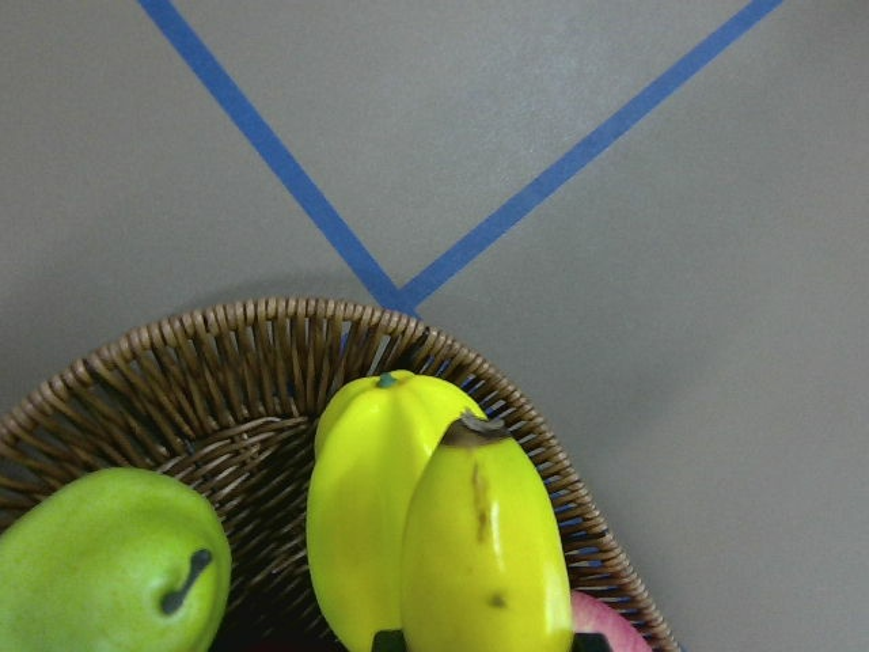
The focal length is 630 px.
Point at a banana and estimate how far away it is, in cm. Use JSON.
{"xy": [484, 569], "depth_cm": 12.7}
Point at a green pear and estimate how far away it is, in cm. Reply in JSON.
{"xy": [116, 564], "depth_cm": 16.0}
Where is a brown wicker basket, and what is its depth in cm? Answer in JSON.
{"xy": [209, 397], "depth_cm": 22.4}
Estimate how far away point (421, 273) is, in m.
0.265
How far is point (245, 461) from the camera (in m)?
0.235
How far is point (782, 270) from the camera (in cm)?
31.5
